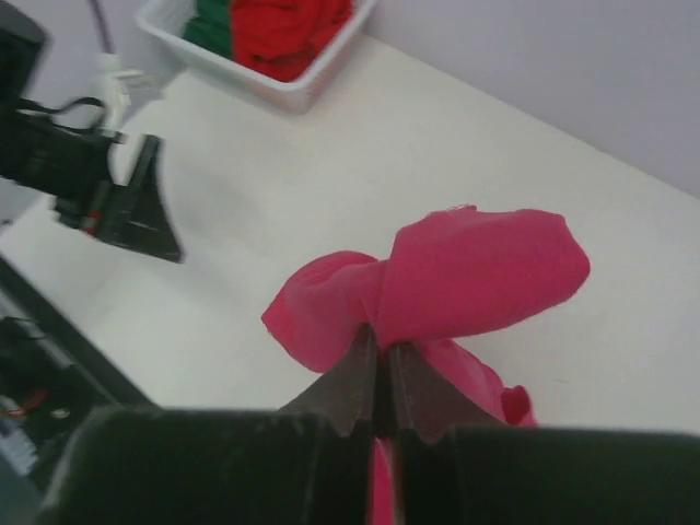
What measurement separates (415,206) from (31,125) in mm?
474

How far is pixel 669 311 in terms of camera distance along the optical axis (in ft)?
1.957

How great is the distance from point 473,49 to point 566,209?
0.282m

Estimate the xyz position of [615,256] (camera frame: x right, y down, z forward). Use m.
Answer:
(0.390, -0.018, 0.625)

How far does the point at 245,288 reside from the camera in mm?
606

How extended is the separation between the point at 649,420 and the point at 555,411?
121mm

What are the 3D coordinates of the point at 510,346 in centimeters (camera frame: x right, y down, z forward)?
(21.5, 10.5, 57.5)

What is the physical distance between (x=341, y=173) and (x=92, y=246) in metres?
0.393

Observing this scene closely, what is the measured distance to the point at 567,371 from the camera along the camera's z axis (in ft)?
1.846

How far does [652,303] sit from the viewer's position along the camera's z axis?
0.600 meters

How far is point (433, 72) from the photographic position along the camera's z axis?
0.750 metres

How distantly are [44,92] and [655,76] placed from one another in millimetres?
917

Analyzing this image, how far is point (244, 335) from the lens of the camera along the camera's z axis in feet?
1.906

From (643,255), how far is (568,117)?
0.768 feet

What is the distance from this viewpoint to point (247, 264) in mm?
620

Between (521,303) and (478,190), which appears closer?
(521,303)

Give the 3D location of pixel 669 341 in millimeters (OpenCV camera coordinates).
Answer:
(438, 100, 580)

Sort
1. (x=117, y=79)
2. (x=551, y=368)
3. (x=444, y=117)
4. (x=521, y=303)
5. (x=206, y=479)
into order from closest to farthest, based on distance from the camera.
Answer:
(x=206, y=479)
(x=521, y=303)
(x=117, y=79)
(x=551, y=368)
(x=444, y=117)

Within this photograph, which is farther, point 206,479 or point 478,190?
point 478,190

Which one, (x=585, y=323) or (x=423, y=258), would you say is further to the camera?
(x=585, y=323)

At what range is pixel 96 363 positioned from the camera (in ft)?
1.858

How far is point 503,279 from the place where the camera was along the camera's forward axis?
129 millimetres

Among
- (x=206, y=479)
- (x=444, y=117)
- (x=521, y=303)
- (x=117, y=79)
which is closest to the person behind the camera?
(x=206, y=479)
